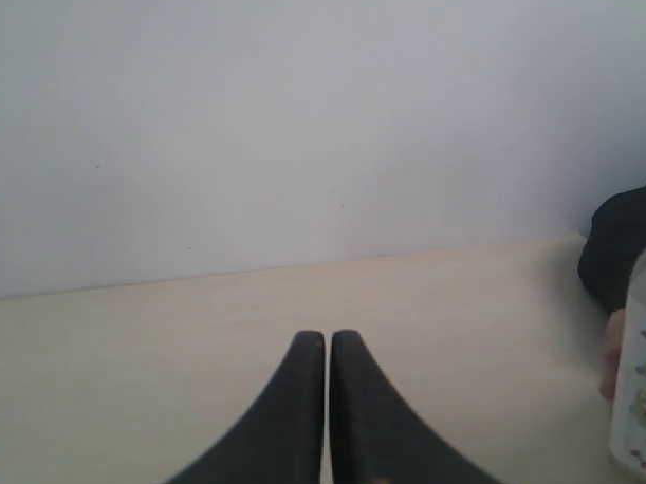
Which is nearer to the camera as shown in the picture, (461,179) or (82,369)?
(82,369)

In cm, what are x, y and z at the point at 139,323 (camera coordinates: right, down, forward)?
(-20.9, 9.3, 59.9)

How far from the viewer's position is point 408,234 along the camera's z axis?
28.15 inches

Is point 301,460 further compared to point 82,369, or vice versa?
point 82,369

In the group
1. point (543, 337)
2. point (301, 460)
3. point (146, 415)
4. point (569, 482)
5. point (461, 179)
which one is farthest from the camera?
point (461, 179)

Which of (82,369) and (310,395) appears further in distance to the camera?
(82,369)

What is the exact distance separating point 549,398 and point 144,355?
384 millimetres

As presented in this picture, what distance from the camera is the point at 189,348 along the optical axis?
54.8cm

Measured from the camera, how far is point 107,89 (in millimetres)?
592

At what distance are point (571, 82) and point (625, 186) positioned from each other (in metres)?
0.18

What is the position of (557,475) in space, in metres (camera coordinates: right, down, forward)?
(0.163, 0.161, 0.370)

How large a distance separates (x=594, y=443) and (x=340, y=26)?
1.558 ft

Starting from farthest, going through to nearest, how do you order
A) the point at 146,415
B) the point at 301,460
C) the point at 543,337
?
the point at 543,337
the point at 146,415
the point at 301,460

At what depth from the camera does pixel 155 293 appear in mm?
664

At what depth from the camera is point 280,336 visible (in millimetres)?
554

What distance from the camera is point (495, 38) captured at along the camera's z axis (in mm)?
612

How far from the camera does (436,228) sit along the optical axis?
71.5 cm

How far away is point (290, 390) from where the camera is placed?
3.50 inches

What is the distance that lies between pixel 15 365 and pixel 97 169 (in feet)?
0.77

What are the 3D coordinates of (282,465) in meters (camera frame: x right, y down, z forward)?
(-0.005, 0.028, 0.068)

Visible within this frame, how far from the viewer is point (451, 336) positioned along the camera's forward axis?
1.744 ft

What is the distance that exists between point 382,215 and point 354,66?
0.20 m

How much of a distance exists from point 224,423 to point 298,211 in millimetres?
310
